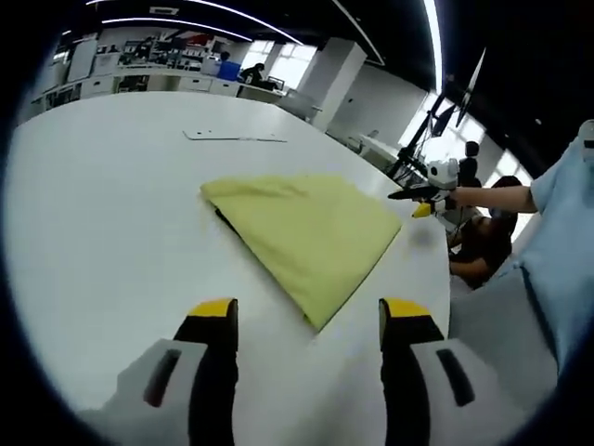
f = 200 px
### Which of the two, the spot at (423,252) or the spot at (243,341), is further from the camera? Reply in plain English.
The spot at (423,252) is deeper.

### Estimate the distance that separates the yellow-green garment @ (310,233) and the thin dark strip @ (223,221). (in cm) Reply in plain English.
I get 11.1 cm.

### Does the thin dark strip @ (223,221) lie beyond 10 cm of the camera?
Yep

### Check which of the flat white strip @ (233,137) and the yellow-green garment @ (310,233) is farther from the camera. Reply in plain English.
It would be the flat white strip.

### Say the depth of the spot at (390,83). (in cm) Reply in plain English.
About 366.8 cm.

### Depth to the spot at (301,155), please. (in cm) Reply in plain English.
It's roughly 48.5 cm from the lens.

